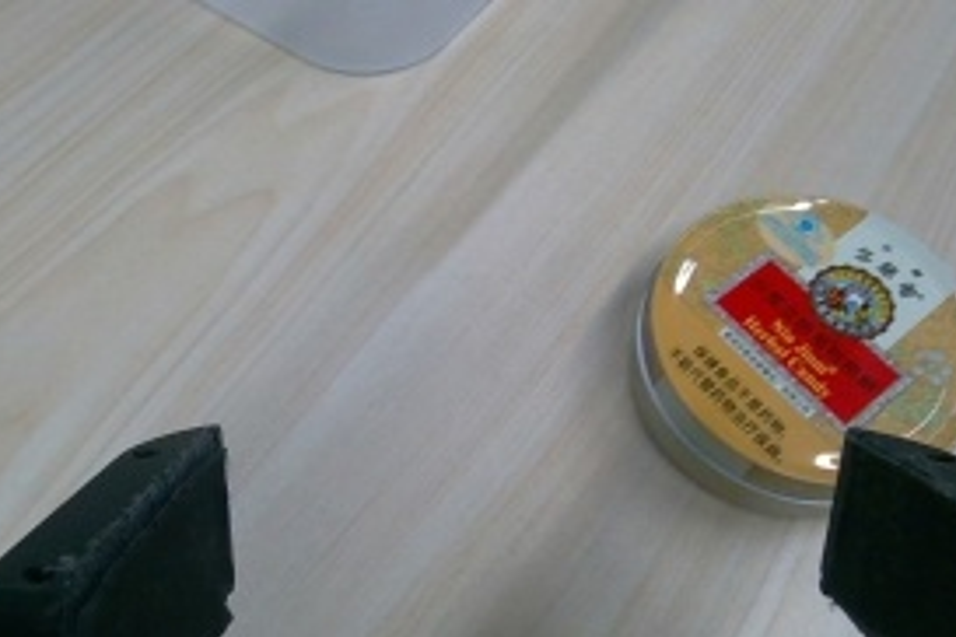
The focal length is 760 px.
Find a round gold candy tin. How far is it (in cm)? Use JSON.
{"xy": [803, 320], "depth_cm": 16.0}
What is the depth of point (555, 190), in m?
0.201
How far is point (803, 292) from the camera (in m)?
0.162
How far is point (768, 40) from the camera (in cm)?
22.6
